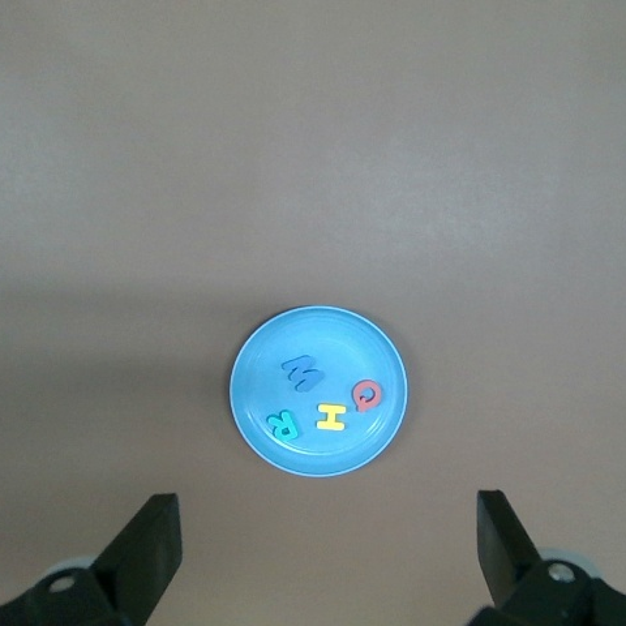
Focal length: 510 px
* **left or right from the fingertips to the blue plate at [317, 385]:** Left.
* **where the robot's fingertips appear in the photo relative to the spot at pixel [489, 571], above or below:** Above.
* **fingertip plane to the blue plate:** 41.1 centimeters.
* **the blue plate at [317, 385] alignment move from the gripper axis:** 3.7 centimeters left and 6.9 centimeters down.
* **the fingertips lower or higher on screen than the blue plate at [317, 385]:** Lower.
